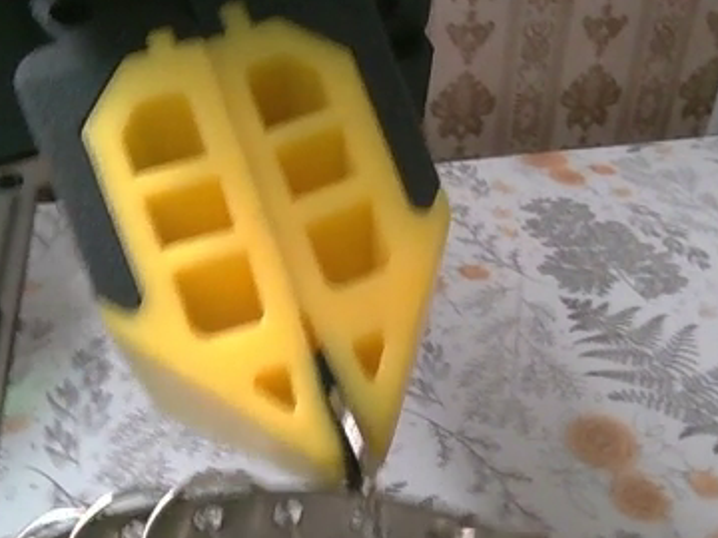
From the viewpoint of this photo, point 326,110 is 11.3 cm away.
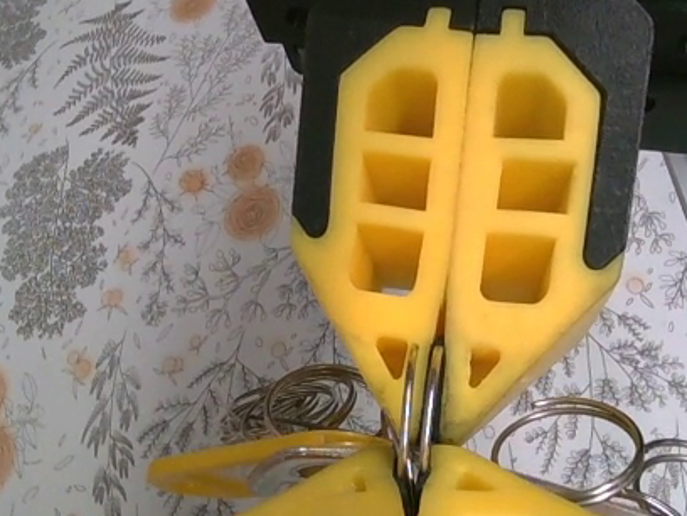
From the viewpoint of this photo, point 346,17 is 10.3 cm away.
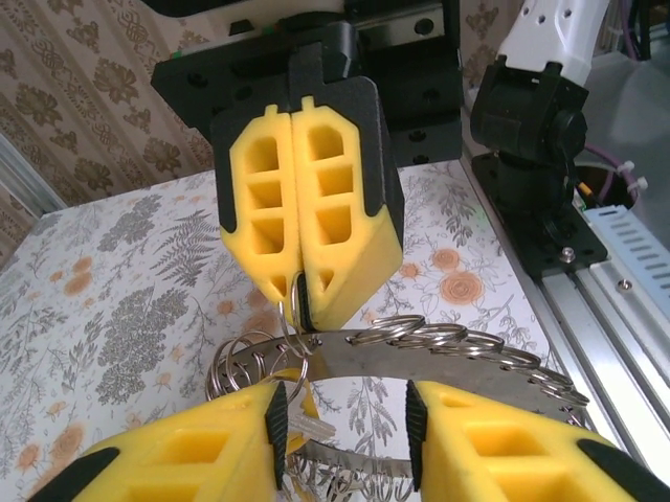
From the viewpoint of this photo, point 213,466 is 5.9 cm away.
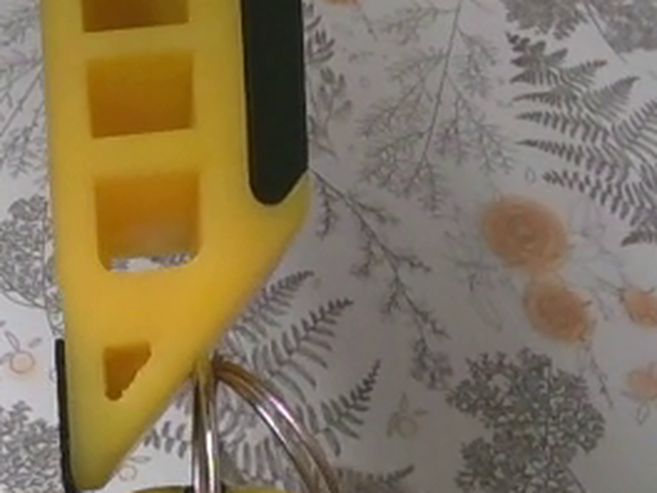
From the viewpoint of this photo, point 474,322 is 40.9 cm away.
